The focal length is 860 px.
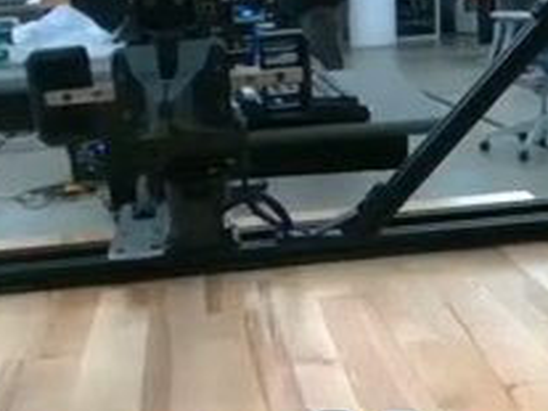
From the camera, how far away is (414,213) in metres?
0.859

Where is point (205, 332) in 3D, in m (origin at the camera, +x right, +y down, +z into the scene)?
(-0.053, 0.098, 0.657)

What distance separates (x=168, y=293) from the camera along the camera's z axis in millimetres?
738

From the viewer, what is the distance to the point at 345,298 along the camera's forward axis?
69.6cm

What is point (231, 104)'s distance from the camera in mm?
744

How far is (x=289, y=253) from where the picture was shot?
80.7 centimetres

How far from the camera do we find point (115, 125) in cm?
74.4

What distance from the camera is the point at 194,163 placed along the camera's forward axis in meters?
0.786

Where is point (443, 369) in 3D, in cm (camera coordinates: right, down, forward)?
(11.4, 11.1, 56.9)

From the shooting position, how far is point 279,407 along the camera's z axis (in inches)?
21.29

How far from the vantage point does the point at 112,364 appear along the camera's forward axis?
2.016ft
